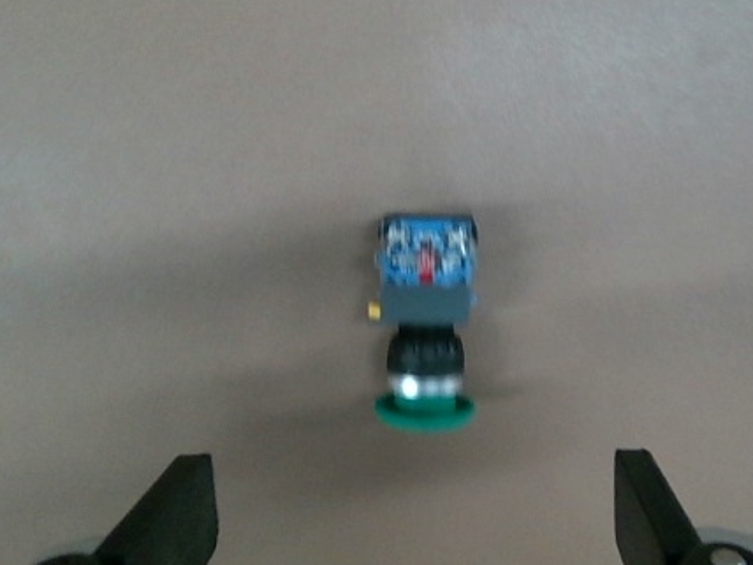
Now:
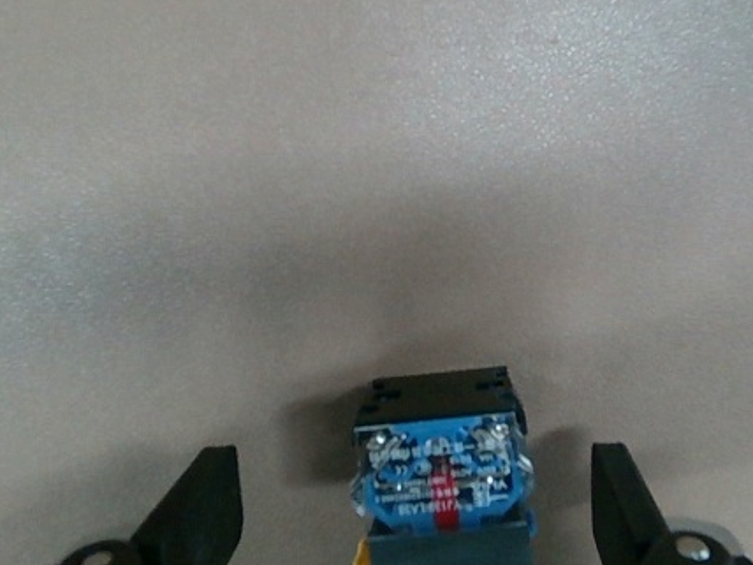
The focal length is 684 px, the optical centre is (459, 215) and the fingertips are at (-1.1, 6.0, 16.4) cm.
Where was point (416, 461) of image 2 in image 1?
[413, 243]
